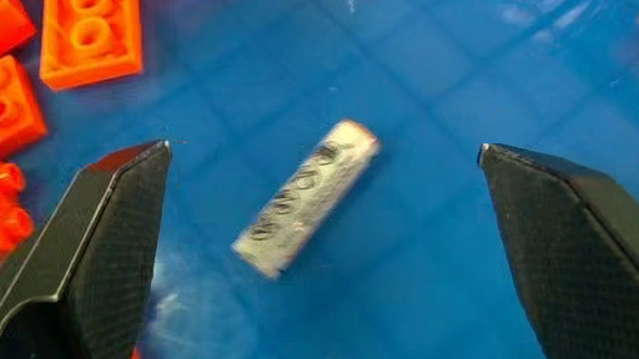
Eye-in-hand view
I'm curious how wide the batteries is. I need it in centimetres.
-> 1.5 centimeters
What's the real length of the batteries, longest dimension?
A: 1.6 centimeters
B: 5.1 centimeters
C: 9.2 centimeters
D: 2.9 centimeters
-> B: 5.1 centimeters
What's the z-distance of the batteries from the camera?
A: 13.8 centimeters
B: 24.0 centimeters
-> A: 13.8 centimeters
